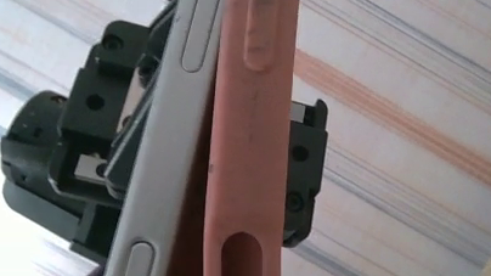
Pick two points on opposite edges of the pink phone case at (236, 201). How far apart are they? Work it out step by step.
Real size: about 1.1 cm
Opposite edges: (207, 200), (283, 204)
Apparent size = sqrt((283 - 207)^2 + (204 - 200)^2) = 76 px
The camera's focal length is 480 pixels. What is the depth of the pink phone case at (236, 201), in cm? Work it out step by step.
Distance = focal length * real size / apparent size = 480 * 1.1 / 76 = 6.9 cm
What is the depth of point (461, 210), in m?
0.684
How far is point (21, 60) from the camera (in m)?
0.681
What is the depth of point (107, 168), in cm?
16.2
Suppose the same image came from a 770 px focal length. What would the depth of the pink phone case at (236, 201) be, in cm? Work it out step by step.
Distance = focal length * real size / apparent size = 770 * 1.1 / 76 = 11.1 cm
